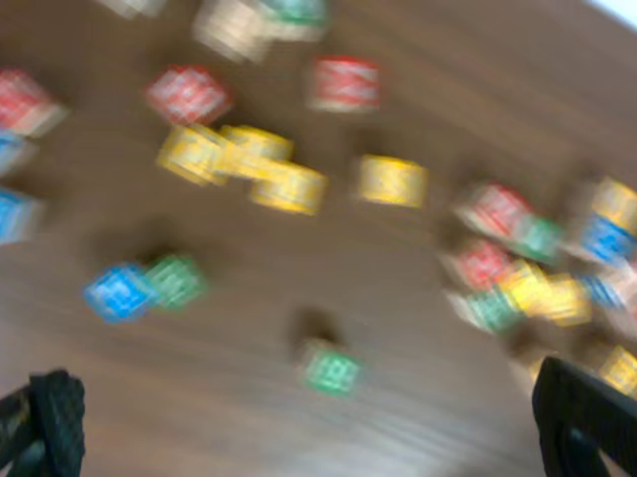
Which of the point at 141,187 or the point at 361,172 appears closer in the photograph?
the point at 141,187

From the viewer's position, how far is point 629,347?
42.5 centimetres

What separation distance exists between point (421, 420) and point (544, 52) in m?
0.336

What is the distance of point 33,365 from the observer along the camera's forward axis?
0.993ft

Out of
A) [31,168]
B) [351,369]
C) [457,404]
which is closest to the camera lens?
[31,168]

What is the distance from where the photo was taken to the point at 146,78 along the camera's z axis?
30.6 cm

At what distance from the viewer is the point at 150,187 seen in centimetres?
31.3

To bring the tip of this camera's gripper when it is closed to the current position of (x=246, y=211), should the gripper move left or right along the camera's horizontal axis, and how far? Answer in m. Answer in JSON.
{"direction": "left", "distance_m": 0.050}

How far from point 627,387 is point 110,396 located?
43.4cm

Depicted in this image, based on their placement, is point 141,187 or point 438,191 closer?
point 141,187

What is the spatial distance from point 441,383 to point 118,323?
272 mm

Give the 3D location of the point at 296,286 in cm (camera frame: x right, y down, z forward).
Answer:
(-1.8, 3.9, 34.4)

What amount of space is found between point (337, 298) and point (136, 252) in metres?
0.161

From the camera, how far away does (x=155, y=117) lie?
12.19 inches

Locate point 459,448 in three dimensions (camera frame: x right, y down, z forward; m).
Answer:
(0.126, 0.189, 0.391)

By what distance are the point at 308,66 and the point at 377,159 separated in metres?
0.091

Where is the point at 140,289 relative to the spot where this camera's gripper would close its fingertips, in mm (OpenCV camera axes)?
(-116, 1, 193)

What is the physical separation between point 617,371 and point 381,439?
21.3 centimetres

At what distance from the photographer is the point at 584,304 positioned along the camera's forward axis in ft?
1.338

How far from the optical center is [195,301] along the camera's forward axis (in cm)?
32.7

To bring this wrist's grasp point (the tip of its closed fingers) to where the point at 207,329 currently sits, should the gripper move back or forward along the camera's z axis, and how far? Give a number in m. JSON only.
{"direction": "forward", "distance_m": 0.236}

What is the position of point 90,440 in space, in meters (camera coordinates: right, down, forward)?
(-0.173, 0.154, 0.316)

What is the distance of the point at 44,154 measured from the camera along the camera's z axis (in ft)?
0.964

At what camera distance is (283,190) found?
12.01 inches

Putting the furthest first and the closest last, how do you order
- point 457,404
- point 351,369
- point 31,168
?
point 457,404 → point 351,369 → point 31,168

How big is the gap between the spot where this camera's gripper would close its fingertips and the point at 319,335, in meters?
0.261

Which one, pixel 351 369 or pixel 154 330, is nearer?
pixel 154 330
